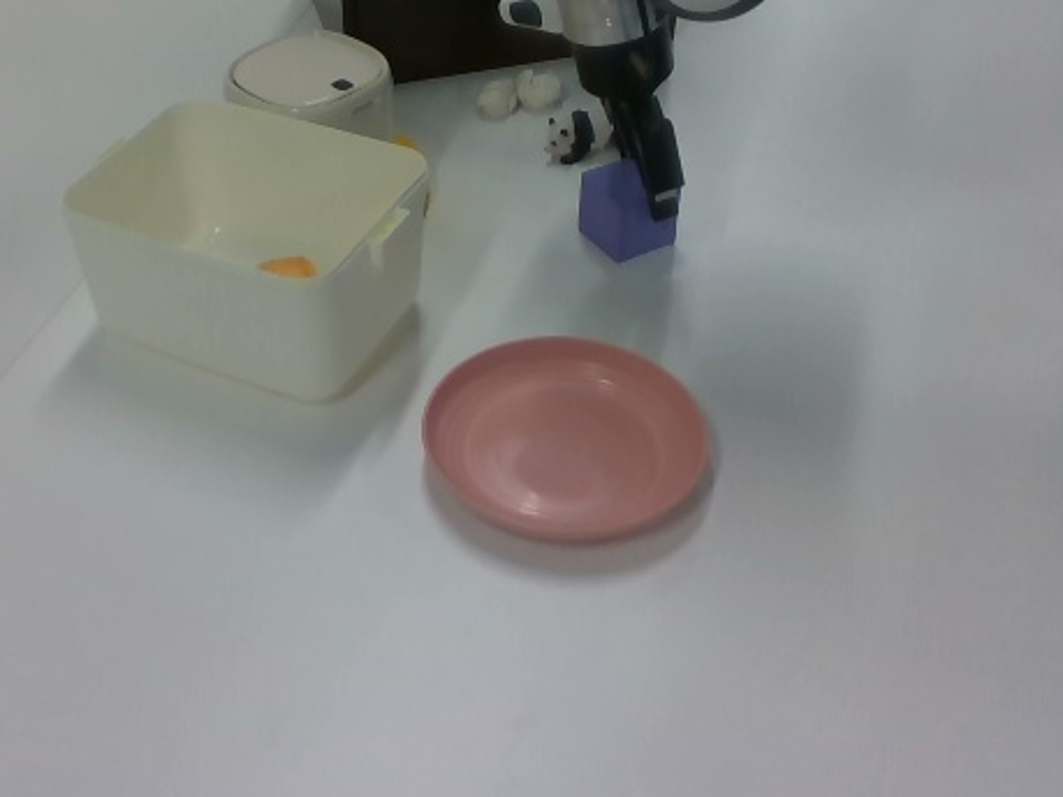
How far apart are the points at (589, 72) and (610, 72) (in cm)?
1.9
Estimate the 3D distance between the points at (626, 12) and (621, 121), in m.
0.111
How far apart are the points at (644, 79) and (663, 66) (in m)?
0.019
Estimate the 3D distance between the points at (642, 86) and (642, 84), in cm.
0.2
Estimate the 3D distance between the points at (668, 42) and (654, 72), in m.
0.026
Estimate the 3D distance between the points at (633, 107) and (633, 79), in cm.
2.5
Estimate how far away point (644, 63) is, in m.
1.067
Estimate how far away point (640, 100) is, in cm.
108.4
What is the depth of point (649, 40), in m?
1.059
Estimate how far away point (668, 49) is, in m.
1.078
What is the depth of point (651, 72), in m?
1.073
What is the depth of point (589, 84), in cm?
109.4
